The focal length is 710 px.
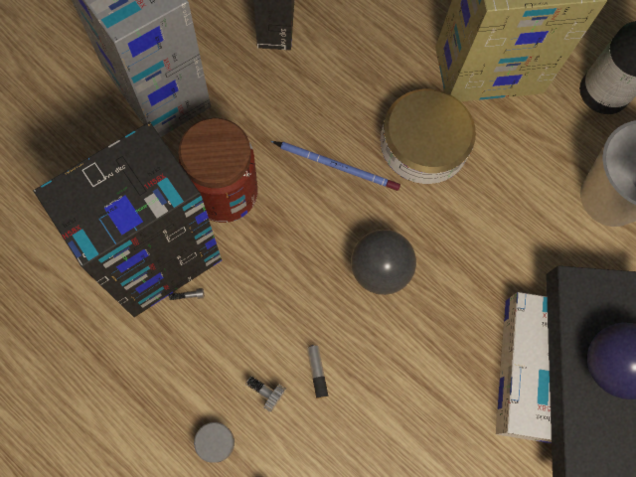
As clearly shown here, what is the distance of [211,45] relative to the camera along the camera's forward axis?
70.8cm

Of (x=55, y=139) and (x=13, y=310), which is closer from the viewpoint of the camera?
(x=13, y=310)

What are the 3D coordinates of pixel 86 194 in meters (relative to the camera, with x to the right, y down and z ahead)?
(-0.155, -0.030, 0.478)

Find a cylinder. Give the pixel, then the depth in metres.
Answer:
[214,442], 0.574 metres

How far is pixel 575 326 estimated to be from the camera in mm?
569

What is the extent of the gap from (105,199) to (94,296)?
0.177 meters

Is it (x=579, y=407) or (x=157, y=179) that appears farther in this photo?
(x=579, y=407)

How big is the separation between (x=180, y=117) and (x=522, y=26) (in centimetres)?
31.3

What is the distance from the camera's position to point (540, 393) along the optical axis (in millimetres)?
581

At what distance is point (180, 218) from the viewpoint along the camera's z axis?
0.497m

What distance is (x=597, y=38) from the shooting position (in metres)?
0.728

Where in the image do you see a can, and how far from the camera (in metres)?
(427,136), 0.648 metres

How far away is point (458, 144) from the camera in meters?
0.647

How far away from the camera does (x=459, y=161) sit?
0.644 metres

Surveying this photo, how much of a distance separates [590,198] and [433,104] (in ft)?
0.542

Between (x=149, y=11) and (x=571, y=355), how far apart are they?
0.417m

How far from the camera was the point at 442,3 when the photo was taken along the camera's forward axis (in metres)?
0.734

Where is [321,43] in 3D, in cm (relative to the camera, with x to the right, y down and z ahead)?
(0.3, -19.5, 71.4)

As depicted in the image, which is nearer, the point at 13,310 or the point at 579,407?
the point at 579,407
